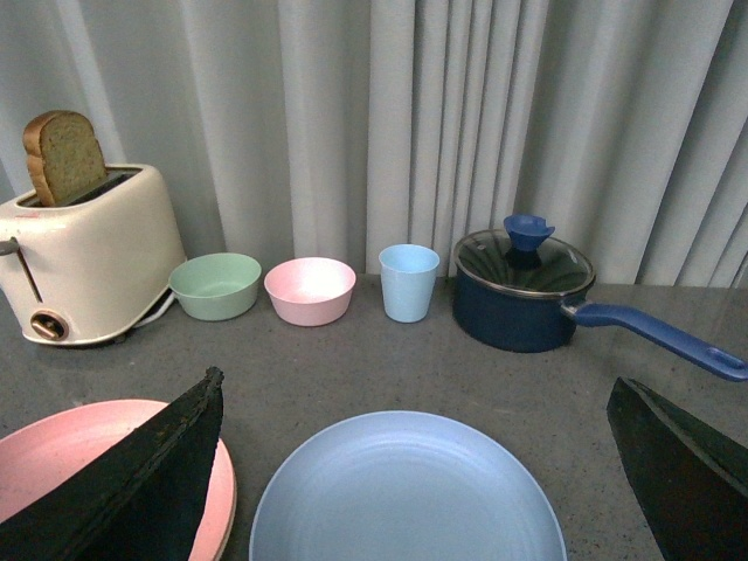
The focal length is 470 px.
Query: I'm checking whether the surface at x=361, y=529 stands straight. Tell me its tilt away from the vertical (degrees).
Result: 89°
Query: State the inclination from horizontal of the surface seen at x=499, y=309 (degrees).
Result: 87°
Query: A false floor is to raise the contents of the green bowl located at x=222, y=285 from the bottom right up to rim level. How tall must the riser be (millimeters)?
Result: 36mm
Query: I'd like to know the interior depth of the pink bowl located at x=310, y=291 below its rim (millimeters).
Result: 40mm
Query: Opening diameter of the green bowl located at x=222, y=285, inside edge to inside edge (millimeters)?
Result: 112mm
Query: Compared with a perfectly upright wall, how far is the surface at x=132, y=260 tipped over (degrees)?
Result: 3°
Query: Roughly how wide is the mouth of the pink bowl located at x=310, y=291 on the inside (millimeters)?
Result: 110mm
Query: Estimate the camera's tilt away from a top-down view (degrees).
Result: 59°
